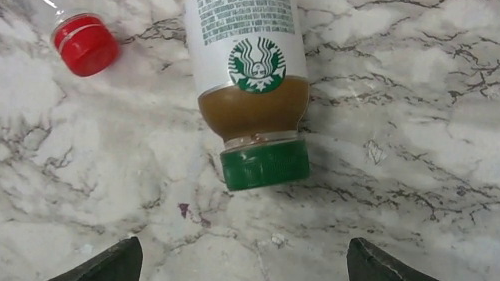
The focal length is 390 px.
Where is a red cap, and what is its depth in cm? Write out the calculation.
Pixel: (87, 46)
Edges: (63, 59), (107, 29)
Span in pixels = √((107 − 63)² + (59 − 29)²) = 53 px
Physical span ≈ 3.0 cm
Distance = focal length × physical span ÷ span in pixels = 390 × 3.0 ÷ 53 = 22.1 cm
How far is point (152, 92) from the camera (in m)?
0.238
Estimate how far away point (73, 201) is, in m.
0.272
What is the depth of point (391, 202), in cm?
19.1
